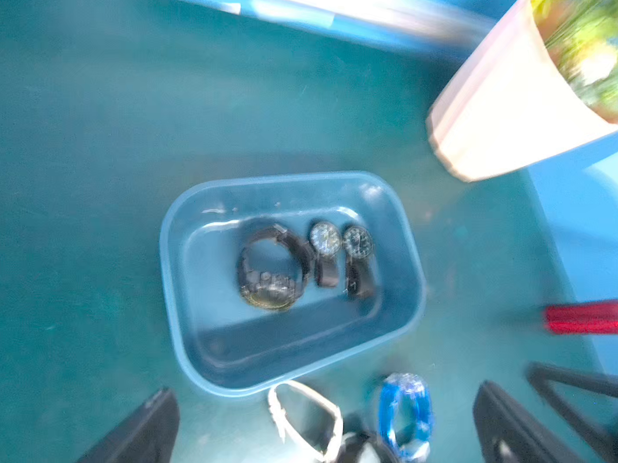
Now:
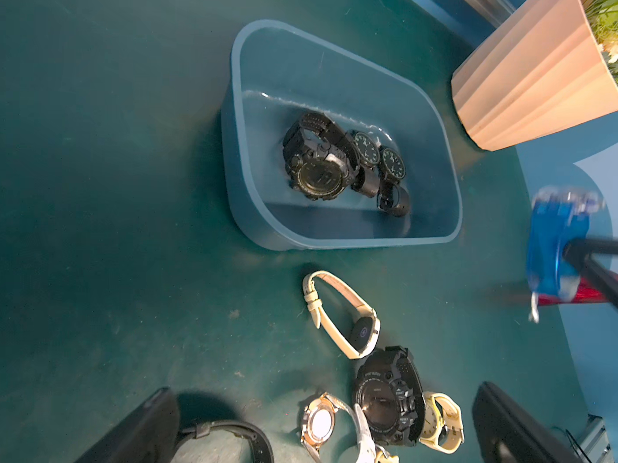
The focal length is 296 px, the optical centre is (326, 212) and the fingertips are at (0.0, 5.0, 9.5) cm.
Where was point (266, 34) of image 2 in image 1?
[196, 198]
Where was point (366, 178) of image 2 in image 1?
[324, 273]
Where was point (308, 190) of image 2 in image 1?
[265, 305]
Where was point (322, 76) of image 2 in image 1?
[265, 196]
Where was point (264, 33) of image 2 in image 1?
[194, 198]
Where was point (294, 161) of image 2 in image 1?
[242, 290]
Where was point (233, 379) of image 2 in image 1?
out of view
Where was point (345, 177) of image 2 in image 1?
[299, 284]
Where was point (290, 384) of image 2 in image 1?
out of view
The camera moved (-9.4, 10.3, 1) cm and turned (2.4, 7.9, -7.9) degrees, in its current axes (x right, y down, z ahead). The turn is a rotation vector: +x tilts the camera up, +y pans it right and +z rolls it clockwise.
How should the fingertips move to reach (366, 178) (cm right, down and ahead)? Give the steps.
Match in image 1: (324, 273)
Lens distortion: small
Corrected for the turn = (324, 273) rotated by (-2.4, -7.9, 7.9) degrees = (273, 283)
Shift in y = 283 - 178 = 105 px
Pixels from centre = 283 - 212 = 71 px
Depth = (focal length · move down - pixels from centre · move ahead) / shift = (296 · 10.3 - 71 · 1) / 105 = (3048.8 - 71) / 105 = 2977.8 / 105 = 28.4 cm
Right of the camera ≈ 3.9 cm
Down from the camera ≈ -3.1 cm
From the fingertips = (right, down, depth) - fingertips = (3.9, -3.1, 28.4) - (0.0, 5.0, 9.5) = (3.9, -8.1, 18.9) cm
Between the fingers? no
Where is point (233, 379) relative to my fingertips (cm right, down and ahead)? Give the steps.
Match in image 1: out of view, so can't triangulate
Depth ≈ 20.6 cm
Right of the camera ≈ -6.4 cm
Down from the camera ≈ 10.8 cm
From the fingertips = (right, down, depth) - fingertips = (-6.4, 10.8, 20.6) - (0.0, 5.0, 9.5) = (-6.4, 5.8, 11.1) cm
Between the fingers? no
